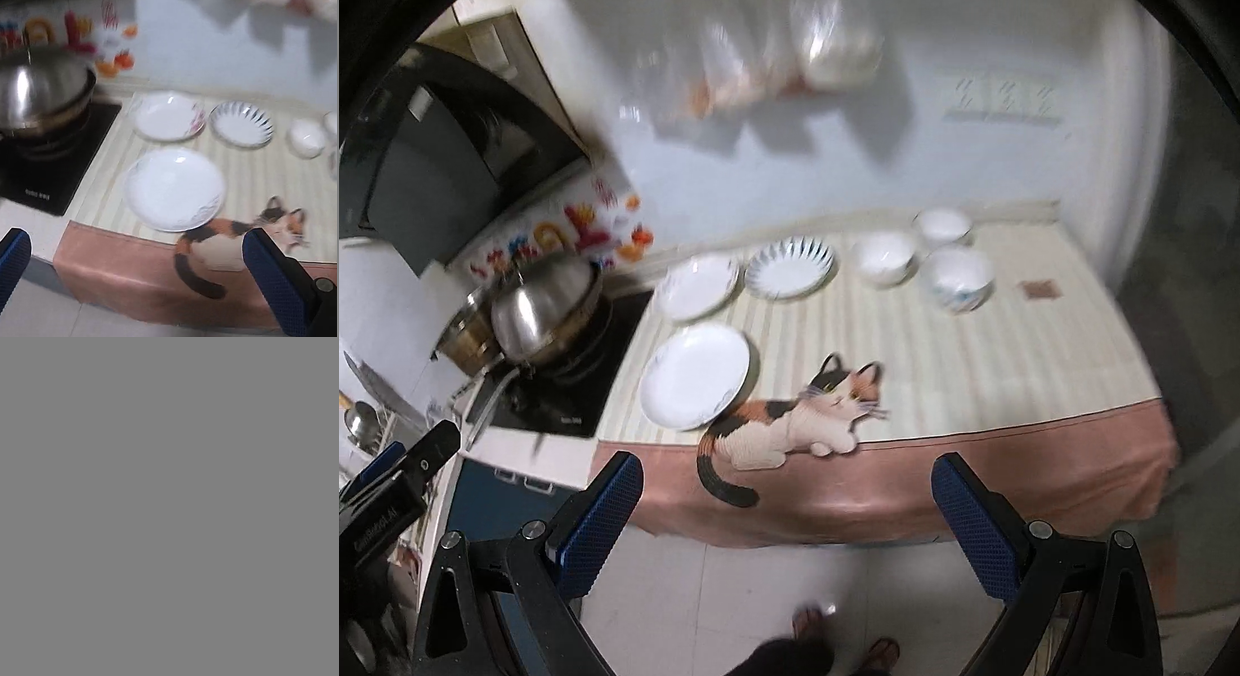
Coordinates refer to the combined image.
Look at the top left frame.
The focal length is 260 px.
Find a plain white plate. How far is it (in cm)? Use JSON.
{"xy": [174, 189], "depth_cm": 56.0}
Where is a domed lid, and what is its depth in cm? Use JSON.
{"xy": [36, 93], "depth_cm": 54.3}
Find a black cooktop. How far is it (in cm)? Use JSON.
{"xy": [33, 171], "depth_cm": 62.2}
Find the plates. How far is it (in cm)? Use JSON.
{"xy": [242, 125], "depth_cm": 69.0}
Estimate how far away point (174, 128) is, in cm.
70.4
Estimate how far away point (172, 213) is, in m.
0.52
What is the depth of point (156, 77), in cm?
80.5
